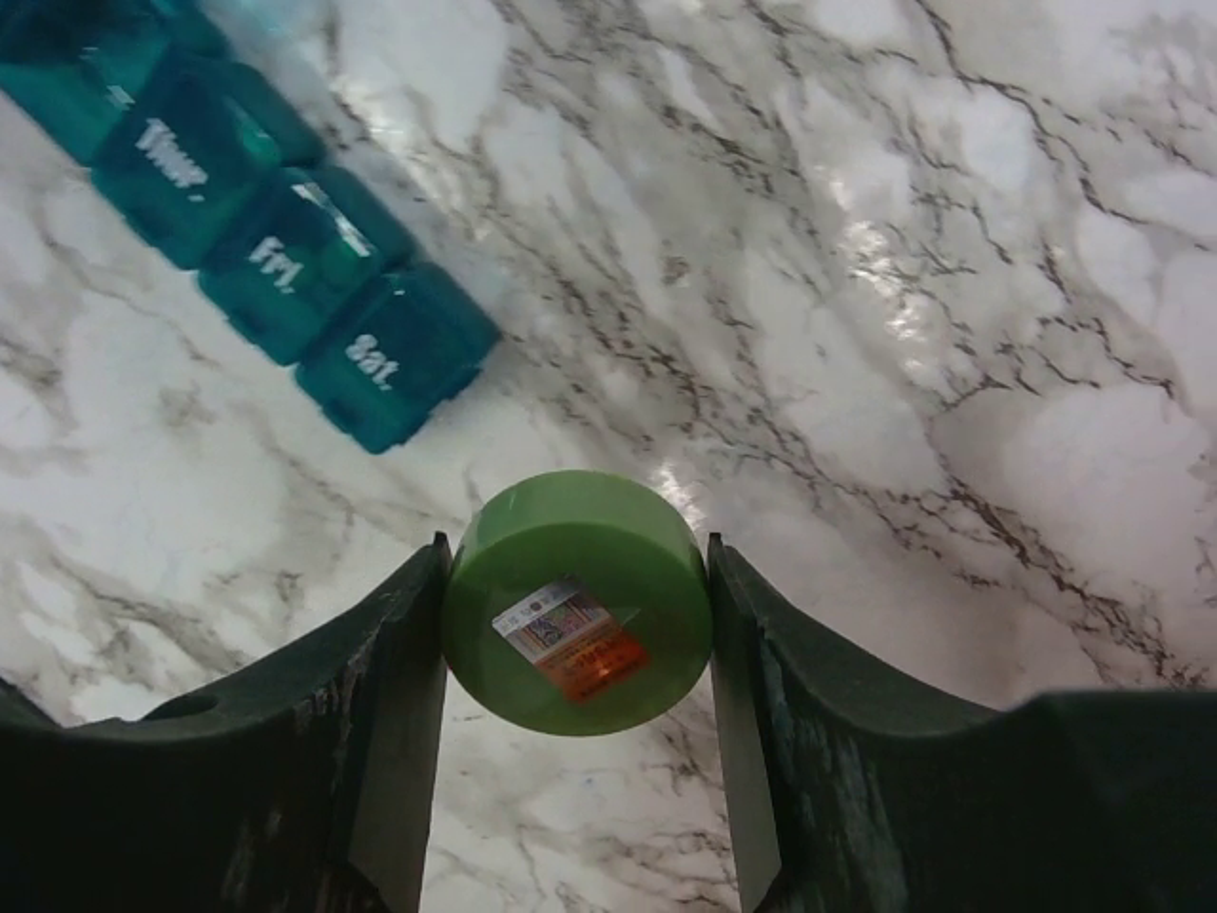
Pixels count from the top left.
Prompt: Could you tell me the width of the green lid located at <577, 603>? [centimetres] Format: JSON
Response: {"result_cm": 4}

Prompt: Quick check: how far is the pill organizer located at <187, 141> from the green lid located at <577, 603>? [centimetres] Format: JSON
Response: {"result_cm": 12}

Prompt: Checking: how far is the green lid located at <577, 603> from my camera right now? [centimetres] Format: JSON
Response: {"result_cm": 12}

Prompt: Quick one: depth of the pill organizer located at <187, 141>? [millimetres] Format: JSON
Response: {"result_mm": 151}

